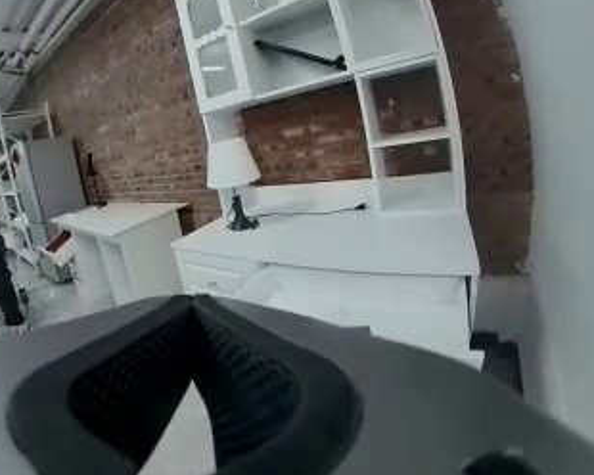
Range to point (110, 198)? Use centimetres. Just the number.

236.6

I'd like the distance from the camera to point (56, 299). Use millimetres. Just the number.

2041

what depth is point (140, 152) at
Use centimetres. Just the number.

194.7

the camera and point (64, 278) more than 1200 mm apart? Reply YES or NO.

YES

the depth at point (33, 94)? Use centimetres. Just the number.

253.7

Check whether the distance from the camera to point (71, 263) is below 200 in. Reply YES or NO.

YES

